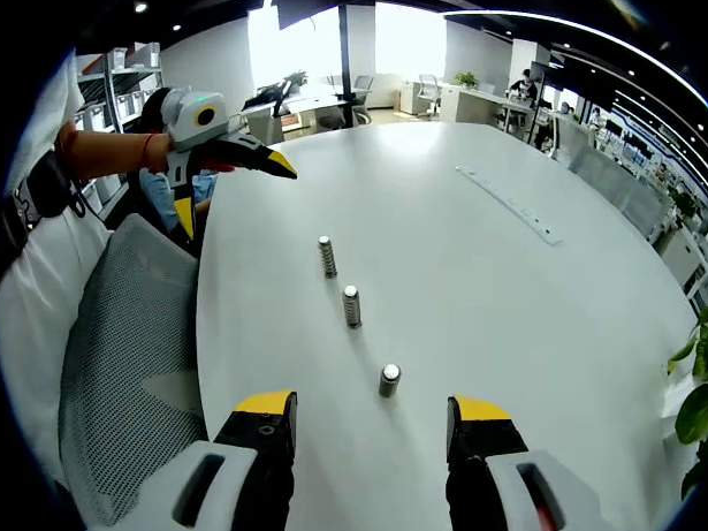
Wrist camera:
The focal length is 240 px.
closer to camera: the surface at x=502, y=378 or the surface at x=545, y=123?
The surface at x=502, y=378.

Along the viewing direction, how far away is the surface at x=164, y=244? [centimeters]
29.5 cm.

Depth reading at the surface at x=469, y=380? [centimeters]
20.6 cm.

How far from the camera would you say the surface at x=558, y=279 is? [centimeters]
28.3 cm.

